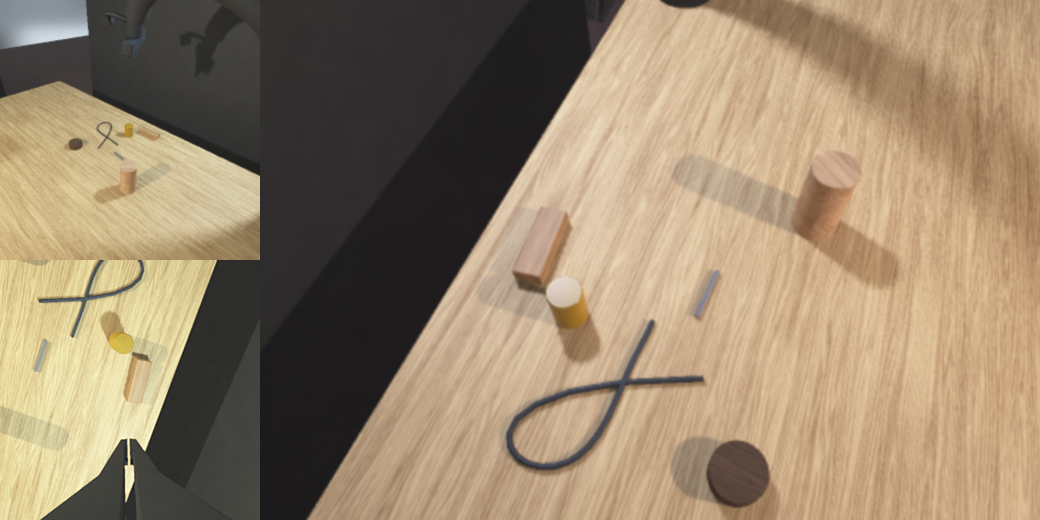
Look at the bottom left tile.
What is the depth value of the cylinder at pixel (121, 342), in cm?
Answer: Maybe 36.8 centimeters.
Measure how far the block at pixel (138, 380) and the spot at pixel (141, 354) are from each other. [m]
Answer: I'd say 0.051 meters.
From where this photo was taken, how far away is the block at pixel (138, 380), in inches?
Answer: Estimated at 16.8 inches.
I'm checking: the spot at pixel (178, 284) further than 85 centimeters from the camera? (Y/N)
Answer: N
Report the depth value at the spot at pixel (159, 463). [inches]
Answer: I'd estimate 36.9 inches.
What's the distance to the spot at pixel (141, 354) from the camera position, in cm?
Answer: The depth is 43.2 centimeters.
